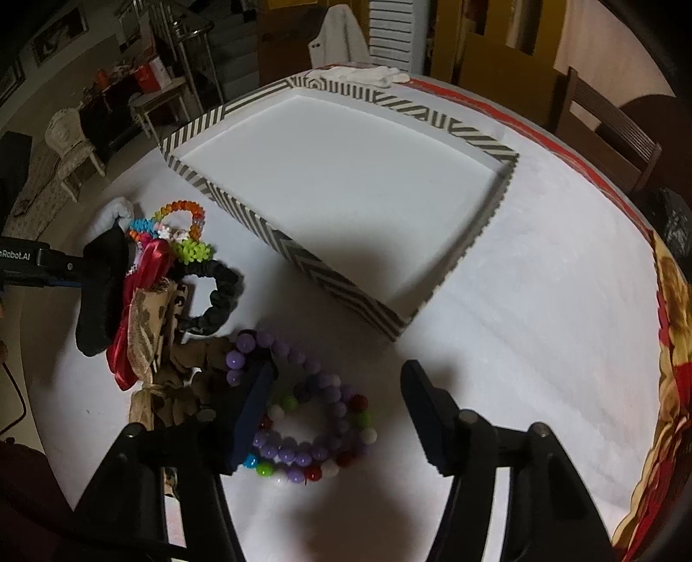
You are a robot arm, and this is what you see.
Q1. Judge whether the surface at <328, 480> lies more than 25 cm away from the camera.
1. No
2. Yes
A1. 1. No

Q2. Judge whether the surface at <192, 138> lies more than 10 cm away from the camera.
1. Yes
2. No
A2. 1. Yes

Q3. Judge whether the surface at <180, 178> lies more than 10 cm away from the camera.
1. Yes
2. No
A3. 1. Yes

Q4. Judge whether the surface at <114, 245> lies more than 30 cm away from the camera.
1. Yes
2. No
A4. 2. No

Q5. Judge whether the surface at <343, 439> lies more than 7 cm away from the camera.
1. No
2. Yes
A5. 2. Yes

Q6. Judge whether the surface at <436, 298> lies more than 10 cm away from the camera.
1. No
2. Yes
A6. 2. Yes

